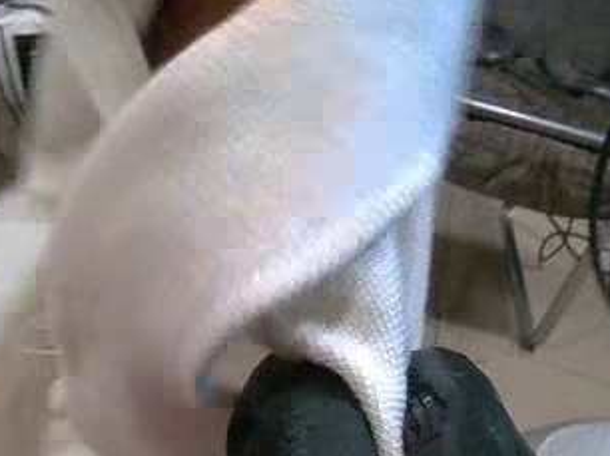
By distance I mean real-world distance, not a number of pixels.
The straight-line distance between the point at (373, 435) and the point at (254, 12) is 0.043 m.
The distance between the camera and the point at (499, 431) comes out to 0.072 m.
The vector from the point at (499, 431) to the point at (258, 301) has a length of 0.025 m.
Seen from the camera, the point at (258, 301) lies at a depth of 0.076 m.
The actual distance between the point at (300, 249) and the point at (150, 204) is close to 0.018 m.
The distance from the camera to the point at (254, 12) is 0.082 m.
The distance between the lens and the point at (300, 249) is 0.077 m.
